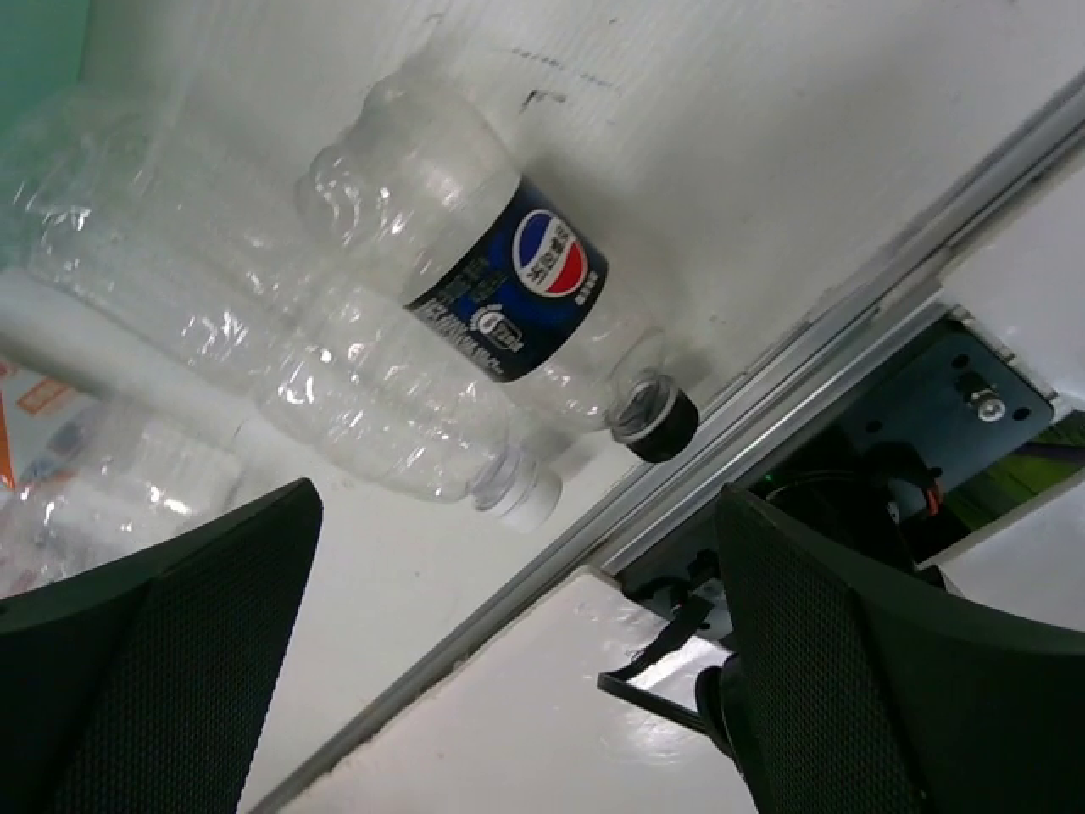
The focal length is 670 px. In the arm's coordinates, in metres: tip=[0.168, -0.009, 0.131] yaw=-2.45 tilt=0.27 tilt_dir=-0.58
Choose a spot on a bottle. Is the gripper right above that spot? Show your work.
Bottle: at (511, 306)
Where the gripper would land: (541, 343)
Offset right in the picture ~ -0.010 m
Offset up in the picture ~ 0.012 m
Picture right, in the arm's axes = (cos(yaw), sin(yaw)) = (cos(-2.45), sin(-2.45)) = (-0.770, -0.638)
Picture up, in the arm's axes = (-sin(yaw), cos(yaw)) = (0.638, -0.770)
Move = offset right * picture right + offset up * picture up = -0.010 * (-0.770, -0.638) + 0.012 * (0.638, -0.770) = (0.015, -0.003) m
Goal = tip + move = (0.168, -0.009) + (0.015, -0.003) = (0.183, -0.012) m
Length of the move = sqrt(0.015**2 + (-0.003)**2) = 0.015 m
Lined up (within 0.02 m)? 0.015 < 0.02, so yes
